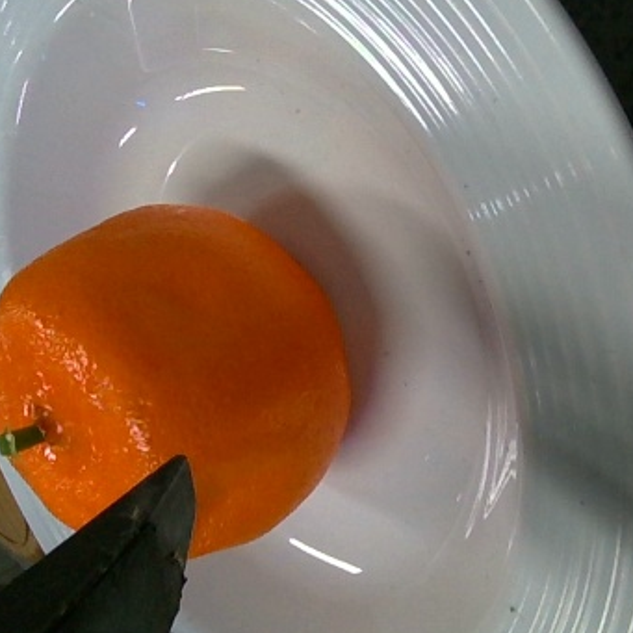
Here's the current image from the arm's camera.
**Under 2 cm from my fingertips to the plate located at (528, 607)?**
No

